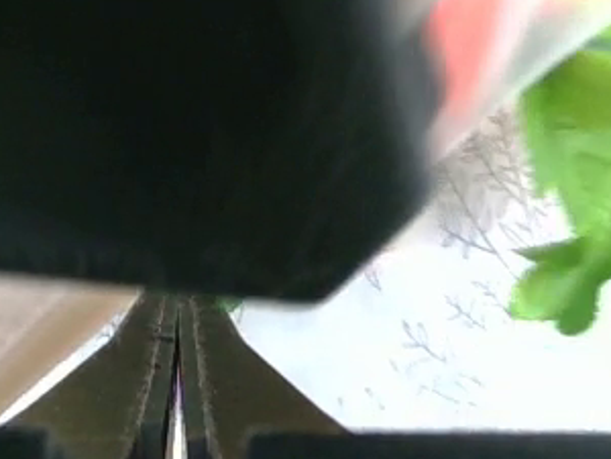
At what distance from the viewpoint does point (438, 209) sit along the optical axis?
0.215 metres

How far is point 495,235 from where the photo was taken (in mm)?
213

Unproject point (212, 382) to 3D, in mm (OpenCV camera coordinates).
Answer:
(-11, 18, 93)

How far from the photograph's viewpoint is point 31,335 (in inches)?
8.94

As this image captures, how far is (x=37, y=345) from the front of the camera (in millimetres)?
226

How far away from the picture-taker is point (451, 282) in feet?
0.702

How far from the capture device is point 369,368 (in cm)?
21.5

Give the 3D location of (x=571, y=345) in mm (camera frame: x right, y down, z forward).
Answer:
(65, 28, 211)

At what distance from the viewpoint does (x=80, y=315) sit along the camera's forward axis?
8.82 inches

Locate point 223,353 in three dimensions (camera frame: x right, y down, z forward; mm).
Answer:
(-11, 16, 103)

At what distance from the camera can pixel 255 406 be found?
0.287 feet

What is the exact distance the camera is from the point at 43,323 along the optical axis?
0.743ft
